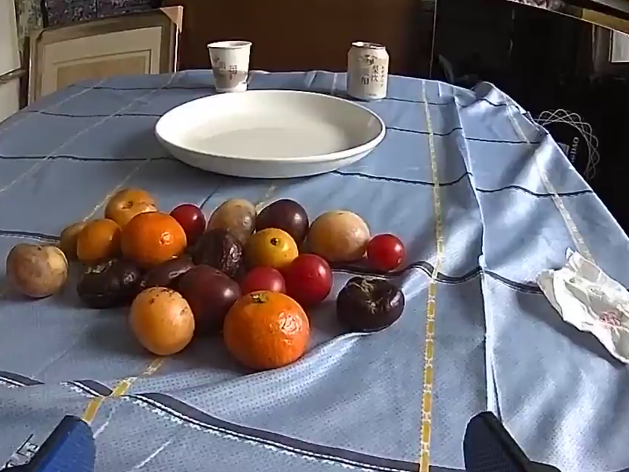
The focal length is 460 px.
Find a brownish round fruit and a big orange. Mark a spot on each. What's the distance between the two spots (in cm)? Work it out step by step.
Brownish round fruit: at (160, 314), depth ≈ 24.4 cm
Big orange: at (264, 334), depth ≈ 23.9 cm
Gap in the image plane ≈ 5.8 cm
Depth gap = 24.4 - 23.9 = 0.5 cm
Total distance = √(gap in the image plane² + depth gap²) = √(5.8² + 0.5²) = 5.8 cm
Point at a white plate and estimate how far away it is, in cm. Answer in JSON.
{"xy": [251, 131], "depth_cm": 54.8}
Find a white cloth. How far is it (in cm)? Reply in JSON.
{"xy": [579, 290], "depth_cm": 30.0}
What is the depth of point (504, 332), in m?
0.275
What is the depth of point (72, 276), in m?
0.322
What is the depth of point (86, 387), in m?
0.215
